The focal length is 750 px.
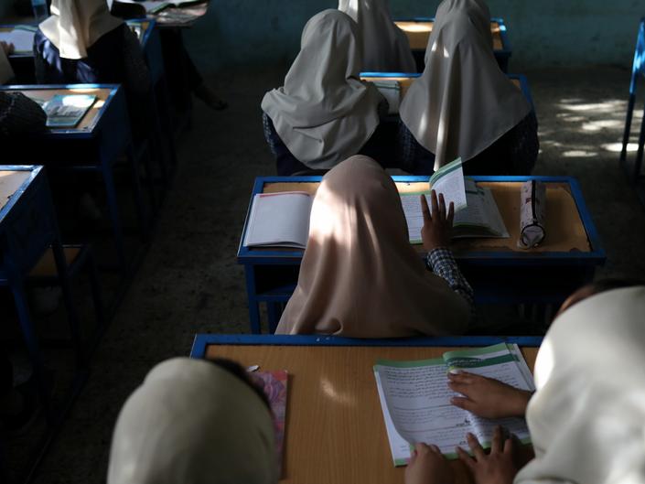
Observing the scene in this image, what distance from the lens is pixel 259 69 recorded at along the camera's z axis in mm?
6226

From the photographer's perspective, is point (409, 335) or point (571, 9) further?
point (571, 9)

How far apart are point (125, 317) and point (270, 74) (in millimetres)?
3240

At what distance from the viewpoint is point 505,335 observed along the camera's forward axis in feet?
7.01

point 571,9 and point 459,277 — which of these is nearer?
point 459,277

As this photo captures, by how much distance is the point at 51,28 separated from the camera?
12.1 feet

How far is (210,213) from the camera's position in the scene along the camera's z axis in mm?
4221

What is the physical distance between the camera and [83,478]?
2.60 metres

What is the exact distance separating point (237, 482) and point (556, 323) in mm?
592

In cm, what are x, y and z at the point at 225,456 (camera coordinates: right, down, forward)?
(-12, 27, 95)

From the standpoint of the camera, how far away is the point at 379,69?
159 inches

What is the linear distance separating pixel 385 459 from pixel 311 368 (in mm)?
344

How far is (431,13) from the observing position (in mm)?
6009

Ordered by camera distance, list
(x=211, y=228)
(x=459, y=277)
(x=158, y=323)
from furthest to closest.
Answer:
(x=211, y=228), (x=158, y=323), (x=459, y=277)

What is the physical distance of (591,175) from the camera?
14.7ft

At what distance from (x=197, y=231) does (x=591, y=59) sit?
12.6 ft

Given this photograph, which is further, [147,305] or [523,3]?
[523,3]

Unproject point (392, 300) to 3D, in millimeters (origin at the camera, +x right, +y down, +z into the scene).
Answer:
(173, 144, 1824)

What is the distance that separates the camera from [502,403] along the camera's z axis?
163 centimetres

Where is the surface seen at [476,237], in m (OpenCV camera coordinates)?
(0.50, -0.01, 2.41)

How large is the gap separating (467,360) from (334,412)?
359 millimetres

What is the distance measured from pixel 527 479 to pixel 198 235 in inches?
118

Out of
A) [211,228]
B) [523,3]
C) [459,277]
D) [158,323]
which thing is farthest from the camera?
[523,3]
